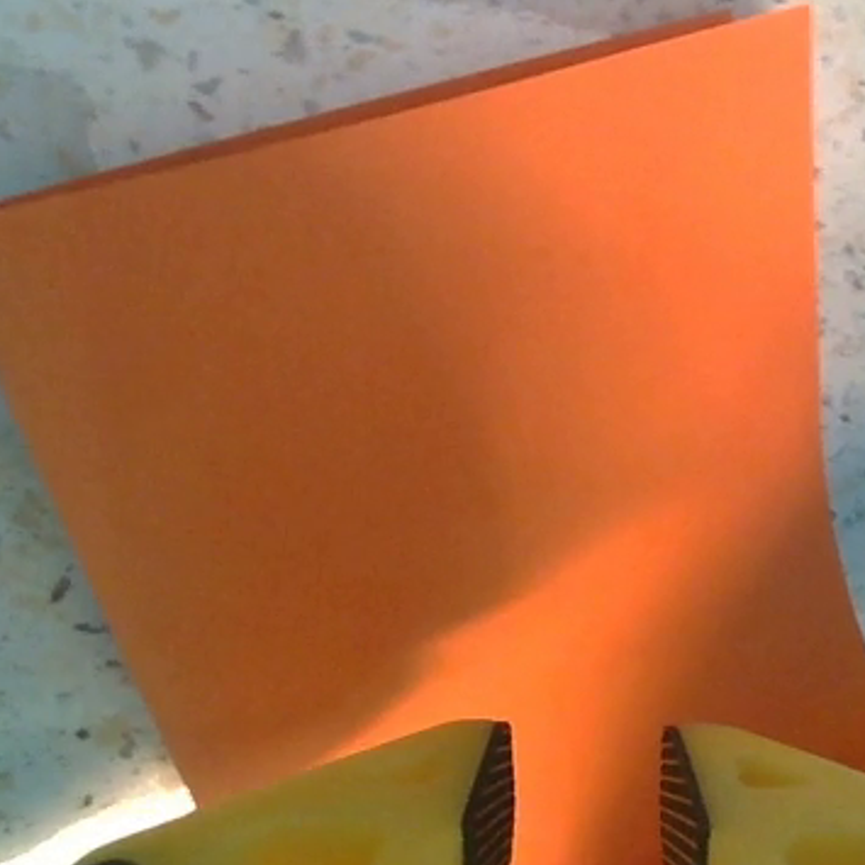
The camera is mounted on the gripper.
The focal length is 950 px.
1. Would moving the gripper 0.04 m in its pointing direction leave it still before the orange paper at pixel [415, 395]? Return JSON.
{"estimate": false}
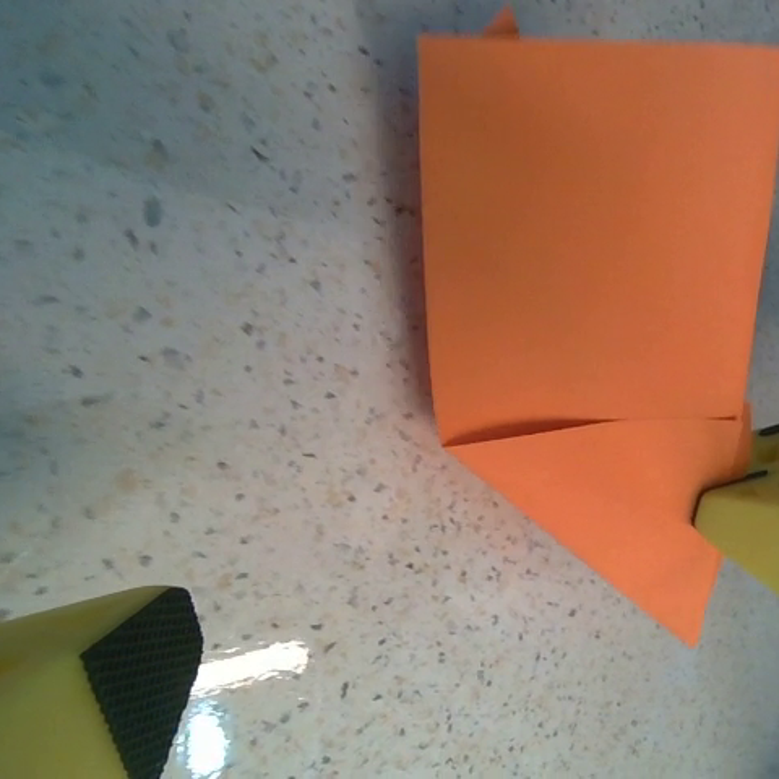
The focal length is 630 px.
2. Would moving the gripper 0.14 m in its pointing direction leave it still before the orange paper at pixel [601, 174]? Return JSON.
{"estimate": false}
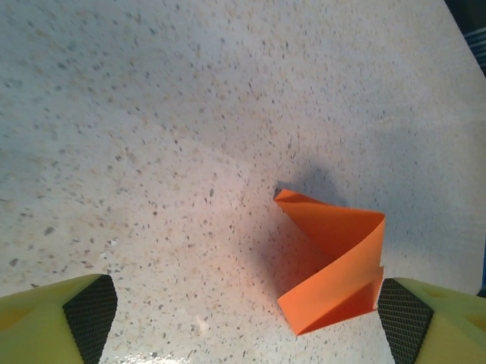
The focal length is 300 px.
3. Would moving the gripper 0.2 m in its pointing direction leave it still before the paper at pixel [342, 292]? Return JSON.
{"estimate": false}
